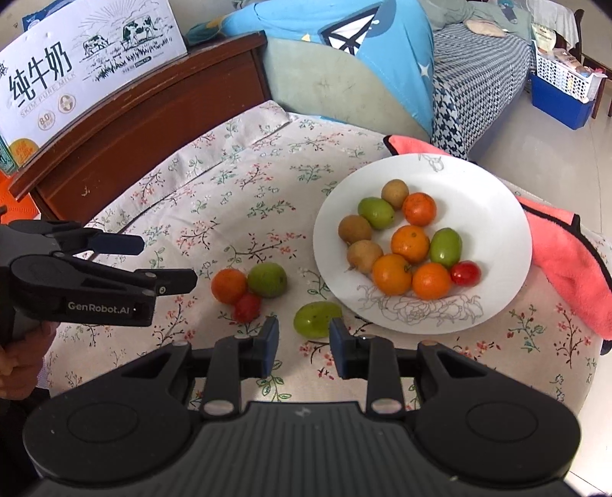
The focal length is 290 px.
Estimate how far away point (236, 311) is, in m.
0.224
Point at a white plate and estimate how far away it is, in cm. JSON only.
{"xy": [478, 199], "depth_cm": 23.8}
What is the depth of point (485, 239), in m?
0.215
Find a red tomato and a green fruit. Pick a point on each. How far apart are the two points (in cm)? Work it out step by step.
Red tomato: pixel (248, 308), depth ≈ 22.4 cm
Green fruit: pixel (268, 280), depth ≈ 22.8 cm
Offset in the image plane ≈ 2.8 cm
Depth offset = 22.8 - 22.4 = 0.4 cm
Distance = √(offset in the image plane² + depth offset²) = √(2.8² + 0.4²) = 2.8 cm
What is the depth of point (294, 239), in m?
0.282
